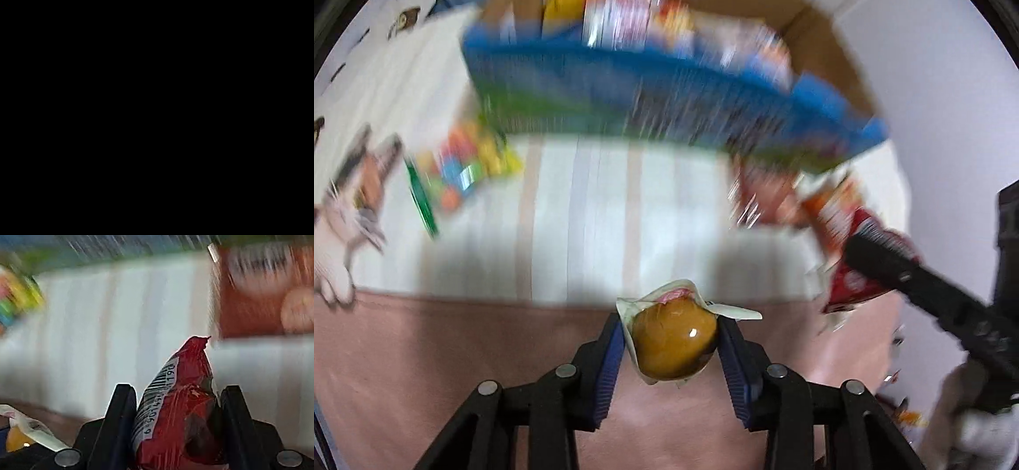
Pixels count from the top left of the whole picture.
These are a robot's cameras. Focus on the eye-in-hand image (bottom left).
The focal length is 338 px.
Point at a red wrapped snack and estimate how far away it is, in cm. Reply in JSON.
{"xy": [181, 429], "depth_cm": 9.4}
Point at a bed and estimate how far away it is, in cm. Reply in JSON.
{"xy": [125, 321], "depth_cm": 23.0}
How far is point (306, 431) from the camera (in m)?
0.162
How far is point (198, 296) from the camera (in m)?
0.211
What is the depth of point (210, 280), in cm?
21.1
